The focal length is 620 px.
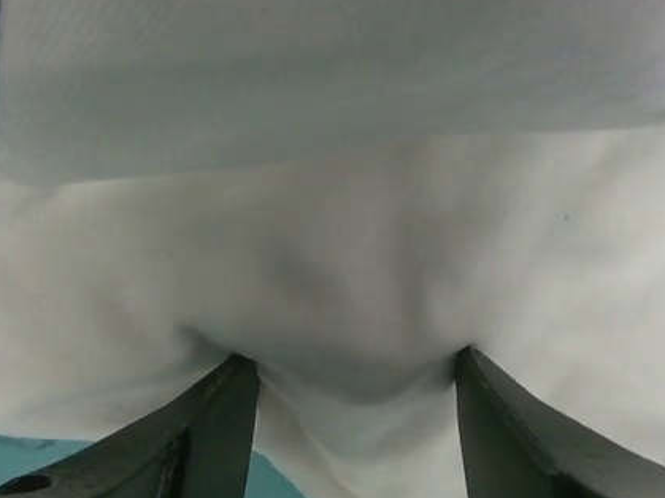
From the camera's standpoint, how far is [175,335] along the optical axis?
0.131 metres

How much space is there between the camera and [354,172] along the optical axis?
129mm

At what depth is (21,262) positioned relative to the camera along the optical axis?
0.396 ft

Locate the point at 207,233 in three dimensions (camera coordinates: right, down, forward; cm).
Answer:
(-2.5, -0.3, 12.6)

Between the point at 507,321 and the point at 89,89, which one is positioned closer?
the point at 89,89

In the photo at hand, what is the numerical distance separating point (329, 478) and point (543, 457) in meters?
0.087

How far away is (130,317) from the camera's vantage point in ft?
0.418

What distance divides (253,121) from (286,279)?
0.114ft

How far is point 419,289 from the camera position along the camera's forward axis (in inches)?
5.43

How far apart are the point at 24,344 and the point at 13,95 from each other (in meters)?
0.050

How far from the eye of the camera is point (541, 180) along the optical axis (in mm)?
138

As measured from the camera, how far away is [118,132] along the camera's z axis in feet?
0.353

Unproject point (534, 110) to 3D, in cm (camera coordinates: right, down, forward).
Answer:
(4.0, -2.8, 12.4)

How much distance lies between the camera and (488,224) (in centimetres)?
13.7

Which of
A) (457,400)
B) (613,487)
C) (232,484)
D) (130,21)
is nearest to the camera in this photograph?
(613,487)

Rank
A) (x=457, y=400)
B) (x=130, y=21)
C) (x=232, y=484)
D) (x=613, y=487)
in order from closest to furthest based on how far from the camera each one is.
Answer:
(x=613, y=487), (x=130, y=21), (x=232, y=484), (x=457, y=400)

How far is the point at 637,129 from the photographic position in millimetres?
143

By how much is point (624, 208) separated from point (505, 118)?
1.80 inches

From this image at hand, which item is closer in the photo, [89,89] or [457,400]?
[89,89]

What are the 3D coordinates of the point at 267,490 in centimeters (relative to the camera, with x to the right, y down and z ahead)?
(-1.7, 6.4, 16.1)

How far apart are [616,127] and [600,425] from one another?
8.9cm

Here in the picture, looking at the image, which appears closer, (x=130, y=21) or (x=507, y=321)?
(x=130, y=21)

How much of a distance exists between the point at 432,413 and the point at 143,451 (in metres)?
0.087
